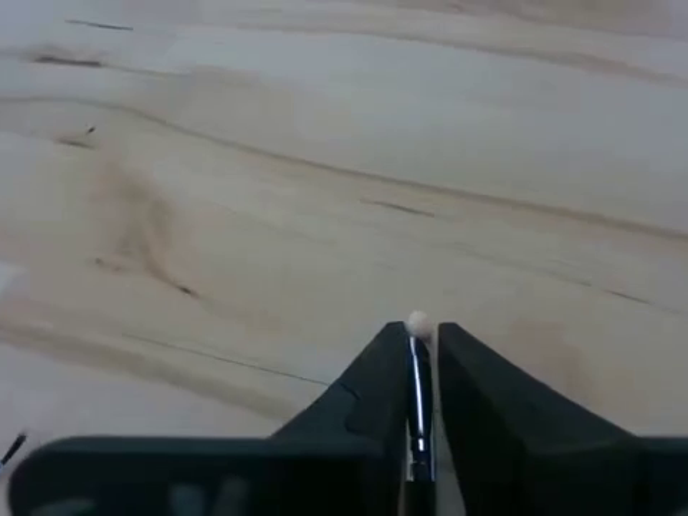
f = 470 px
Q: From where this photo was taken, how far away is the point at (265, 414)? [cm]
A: 10.5 cm.
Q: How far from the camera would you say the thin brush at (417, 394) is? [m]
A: 0.099 m.
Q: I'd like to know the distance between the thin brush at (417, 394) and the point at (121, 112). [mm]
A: 129 mm.
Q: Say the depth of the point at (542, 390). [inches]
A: 2.7 in.
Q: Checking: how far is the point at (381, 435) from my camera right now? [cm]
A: 5.8 cm.
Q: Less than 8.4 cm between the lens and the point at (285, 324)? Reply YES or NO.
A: NO.
